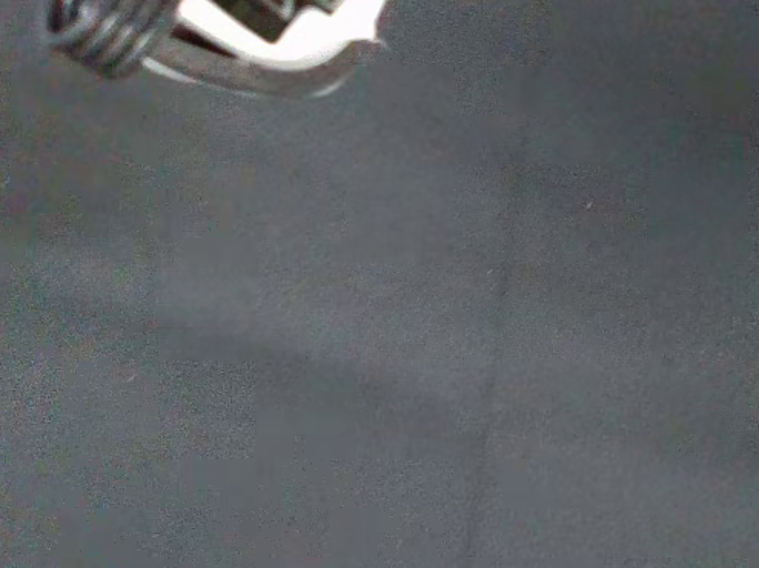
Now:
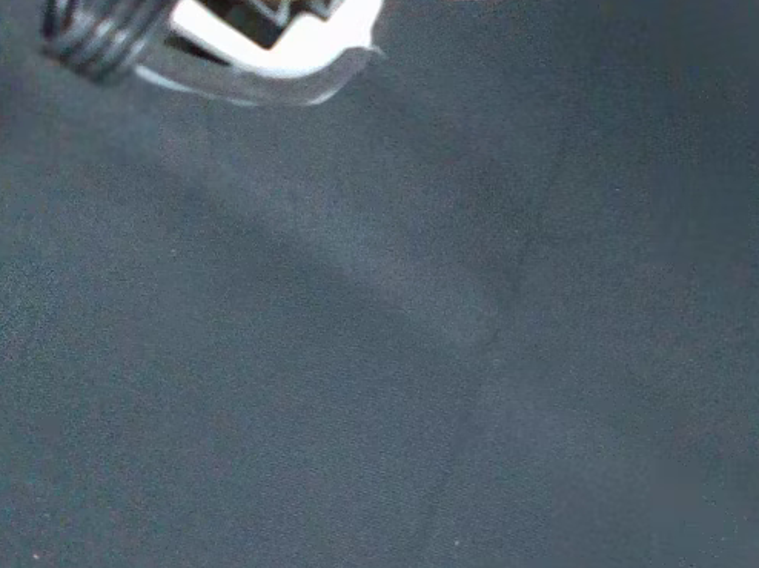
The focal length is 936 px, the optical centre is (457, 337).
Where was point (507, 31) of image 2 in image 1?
[434, 87]
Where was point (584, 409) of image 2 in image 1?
[608, 433]
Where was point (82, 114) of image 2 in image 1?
[17, 275]
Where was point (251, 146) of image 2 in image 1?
[191, 262]
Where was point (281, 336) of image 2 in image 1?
[259, 437]
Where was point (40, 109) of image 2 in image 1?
out of view
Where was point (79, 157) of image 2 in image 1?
[20, 316]
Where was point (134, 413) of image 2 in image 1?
[118, 550]
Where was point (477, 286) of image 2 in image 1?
[458, 337]
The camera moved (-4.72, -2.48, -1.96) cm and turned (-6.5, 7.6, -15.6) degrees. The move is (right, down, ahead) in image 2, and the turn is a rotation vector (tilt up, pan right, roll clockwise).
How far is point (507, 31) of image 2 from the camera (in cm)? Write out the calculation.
Match in image 1: (434, 87)
Lens distortion: small
With the camera's turn undone = (434, 87) rotated by (6.5, -7.6, 15.6) degrees = (393, -46)
Shift in x = 393 - 507 = -114 px
Pixels from centre = 393 - 457 = -64 px
Depth = (focal length · move right - pixels from centre · move ahead) / shift = (936 · (-4.72) - (-64) · (-1.96)) / (-114) = (-4417.92 - 125.44) / (-114) = -4543.36 / (-114) = 39.9 cm
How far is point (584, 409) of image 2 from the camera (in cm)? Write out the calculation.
Match in image 1: (608, 433)
Lens distortion: small
With the camera's turn undone = (608, 433) rotated by (6.5, -7.6, 15.6) degrees = (467, 347)
Shift in x = 467 - 584 = -117 px
Pixels from centre = 467 - 457 = 10 px
Depth = (focal length · move right - pixels from centre · move ahead) / shift = (936 · (-4.72) - 10 · (-1.96)) / (-117) = (-4417.92 - (-19.6)) / (-117) = -4398.32 / (-117) = 37.6 cm
